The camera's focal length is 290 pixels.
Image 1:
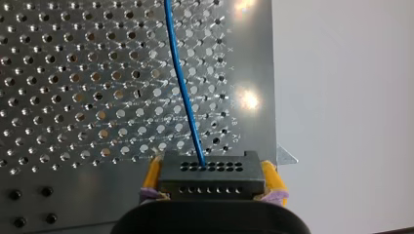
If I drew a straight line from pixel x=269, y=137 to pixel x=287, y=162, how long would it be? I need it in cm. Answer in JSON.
{"estimate_cm": 4.9}
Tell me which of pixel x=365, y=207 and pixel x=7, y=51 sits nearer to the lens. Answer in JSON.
{"estimate": "pixel x=7, y=51"}
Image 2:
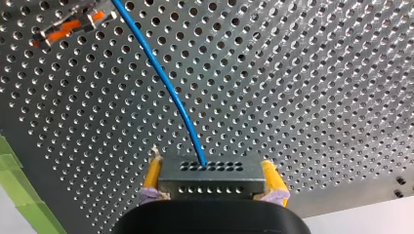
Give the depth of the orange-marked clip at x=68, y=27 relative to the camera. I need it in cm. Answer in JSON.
{"estimate_cm": 14.6}
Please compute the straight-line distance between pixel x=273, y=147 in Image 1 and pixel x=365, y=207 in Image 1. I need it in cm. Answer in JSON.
{"estimate_cm": 17.9}
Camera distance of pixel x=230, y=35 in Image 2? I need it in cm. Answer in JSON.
{"estimate_cm": 31.8}
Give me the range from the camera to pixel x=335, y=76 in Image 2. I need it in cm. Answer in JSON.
{"estimate_cm": 35.0}
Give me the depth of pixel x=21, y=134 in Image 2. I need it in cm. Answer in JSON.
{"estimate_cm": 36.5}
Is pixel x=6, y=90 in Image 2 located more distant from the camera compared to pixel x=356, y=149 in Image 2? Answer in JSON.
{"estimate": false}
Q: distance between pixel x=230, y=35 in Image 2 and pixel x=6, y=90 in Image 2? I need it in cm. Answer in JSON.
{"estimate_cm": 25.8}
